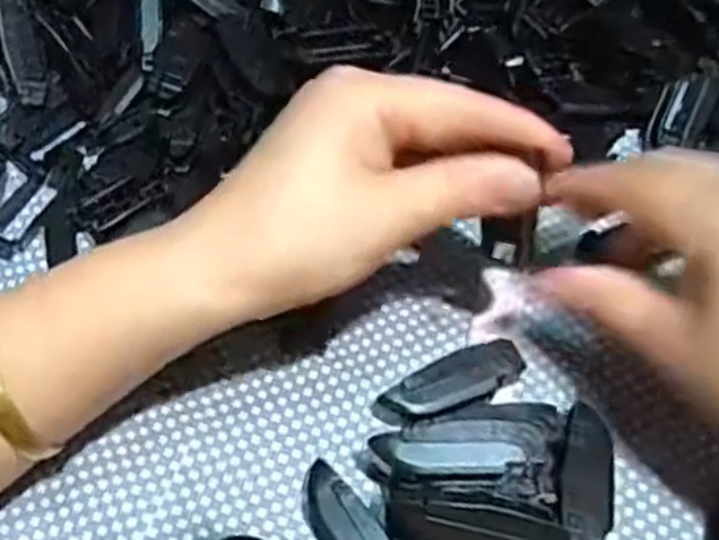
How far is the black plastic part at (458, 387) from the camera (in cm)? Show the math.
Edge pixels: (372, 409), (523, 358)
Real size ~ 5.7 cm
Apparent size = sqrt((523 - 372)**2 + (409 - 358)**2) = 159 px
Focal length ~ 840 px
Distance from the camera = focal length * real size / apparent size = 840 * 5.7 / 159 = 30.1 cm
